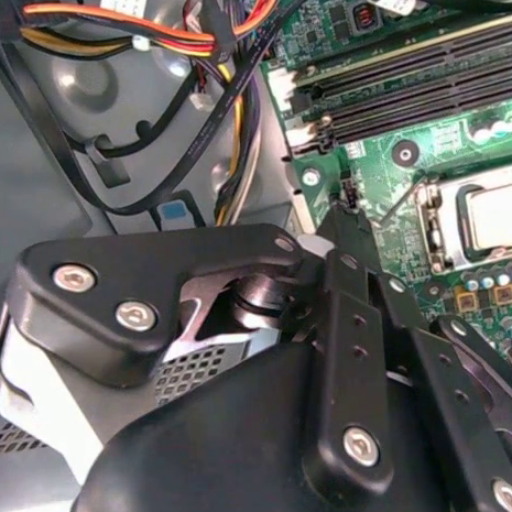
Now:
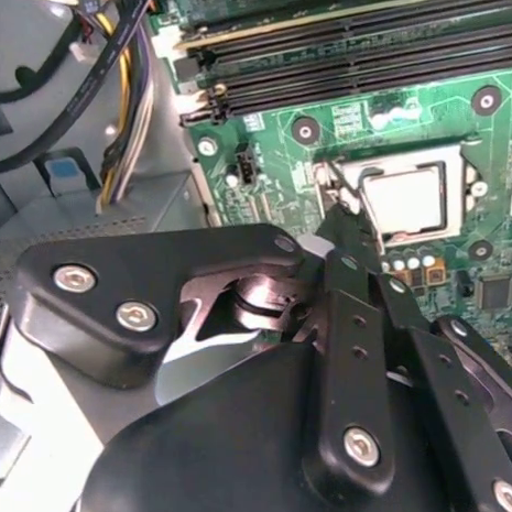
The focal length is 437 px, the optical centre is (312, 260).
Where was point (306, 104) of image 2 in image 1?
[406, 127]
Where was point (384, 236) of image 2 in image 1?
[483, 252]
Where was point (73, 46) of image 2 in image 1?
[192, 97]
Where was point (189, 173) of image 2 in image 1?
[290, 205]
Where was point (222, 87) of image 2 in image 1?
[328, 119]
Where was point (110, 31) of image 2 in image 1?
[229, 78]
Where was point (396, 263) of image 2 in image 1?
[501, 278]
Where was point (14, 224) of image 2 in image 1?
hidden
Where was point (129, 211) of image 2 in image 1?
hidden
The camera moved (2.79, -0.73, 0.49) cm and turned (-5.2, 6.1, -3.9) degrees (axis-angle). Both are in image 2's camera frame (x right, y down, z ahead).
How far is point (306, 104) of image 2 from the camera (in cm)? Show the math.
Match in image 1: (406, 127)
Lens distortion: small
Corrected for the turn = (406, 127) rotated by (5.2, -6.1, 3.9) degrees = (371, 91)
Parallax in x = 371 - 306 = 65 px
Pixels from centre = 371 - 312 = 59 px
Depth = (focal length * move right - pixels from centre * move ahead) / parallax = (437 * 2.79 - 59 * 0.49) / 65 = (1219.23 - 28.91) / 65 = 1190.32 / 65 = 18.3 cm
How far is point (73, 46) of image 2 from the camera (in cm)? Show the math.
Match in image 1: (192, 97)
Lens distortion: small
Corrected for the turn = (192, 97) rotated by (5.2, -6.1, 3.9) degrees = (148, 33)
Parallax in x = 148 - 73 = 75 px
Pixels from centre = 148 - 312 = -164 px
Depth = (focal length * move right - pixels from centre * move ahead) / parallax = (437 * 2.79 - (-164) * 0.49) / 75 = (1219.23 - (-80.36)) / 75 = 1299.59 / 75 = 17.3 cm
